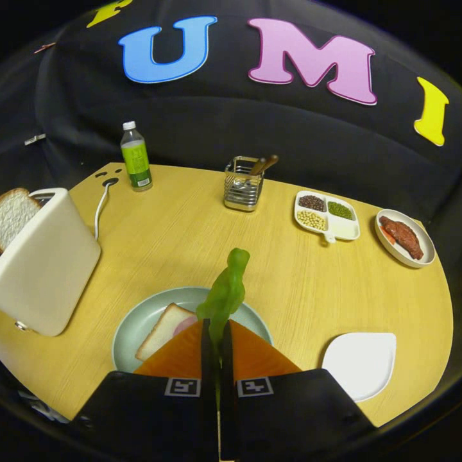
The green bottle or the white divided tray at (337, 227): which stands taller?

It's the green bottle.

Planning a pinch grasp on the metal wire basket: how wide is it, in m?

Maybe 0.081 meters.

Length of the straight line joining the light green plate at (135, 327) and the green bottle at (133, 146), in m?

roughly 0.453 meters

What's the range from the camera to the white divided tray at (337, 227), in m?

It's roughly 0.414 meters from the lens.

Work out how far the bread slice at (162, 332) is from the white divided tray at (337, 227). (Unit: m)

They're about 0.414 meters apart.

